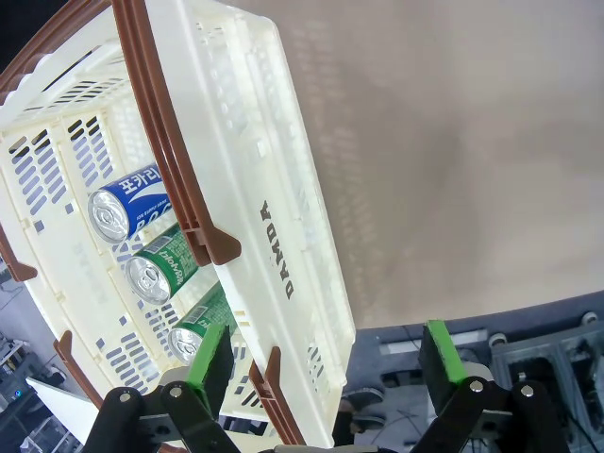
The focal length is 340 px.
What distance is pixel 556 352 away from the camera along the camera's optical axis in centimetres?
105.2

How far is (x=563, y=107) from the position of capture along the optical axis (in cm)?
24.0

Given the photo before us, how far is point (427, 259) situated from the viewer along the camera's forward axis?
0.346m

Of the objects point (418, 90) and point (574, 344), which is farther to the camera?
point (574, 344)

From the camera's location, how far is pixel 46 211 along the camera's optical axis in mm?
281

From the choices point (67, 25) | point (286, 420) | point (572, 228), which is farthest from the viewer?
point (572, 228)

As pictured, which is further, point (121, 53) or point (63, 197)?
point (63, 197)

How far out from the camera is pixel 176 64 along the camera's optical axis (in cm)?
13.7

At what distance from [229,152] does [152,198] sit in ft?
0.475

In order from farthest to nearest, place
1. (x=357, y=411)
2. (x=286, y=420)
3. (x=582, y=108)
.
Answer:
(x=357, y=411) > (x=582, y=108) > (x=286, y=420)

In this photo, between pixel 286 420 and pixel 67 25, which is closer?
pixel 67 25

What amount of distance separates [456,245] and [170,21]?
1.051ft

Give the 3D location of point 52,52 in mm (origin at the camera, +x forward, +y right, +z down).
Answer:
(136, -139, -101)

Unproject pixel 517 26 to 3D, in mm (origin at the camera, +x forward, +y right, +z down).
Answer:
(223, 196, -186)

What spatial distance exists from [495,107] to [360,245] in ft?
0.650

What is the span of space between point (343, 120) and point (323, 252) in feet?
0.421

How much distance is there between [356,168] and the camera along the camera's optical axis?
32.5cm

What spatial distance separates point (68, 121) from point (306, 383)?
36.3cm

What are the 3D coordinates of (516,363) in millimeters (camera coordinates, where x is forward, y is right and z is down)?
(1153, 901, 544)

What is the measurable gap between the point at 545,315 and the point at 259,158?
1.526 metres

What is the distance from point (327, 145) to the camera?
0.323m

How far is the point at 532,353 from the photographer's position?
1.127m

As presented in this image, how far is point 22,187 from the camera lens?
0.253 meters
